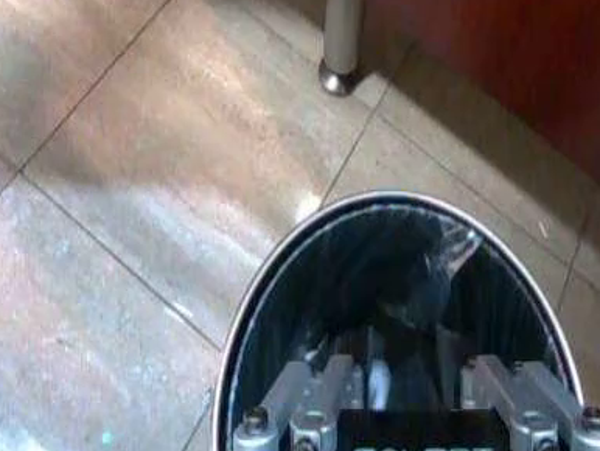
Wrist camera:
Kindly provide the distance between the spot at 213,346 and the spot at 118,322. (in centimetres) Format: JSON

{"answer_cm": 11.7}

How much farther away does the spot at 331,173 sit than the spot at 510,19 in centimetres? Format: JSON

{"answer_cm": 27.3}

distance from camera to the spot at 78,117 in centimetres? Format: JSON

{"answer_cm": 72.4}

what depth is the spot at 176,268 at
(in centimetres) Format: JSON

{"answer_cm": 67.3}

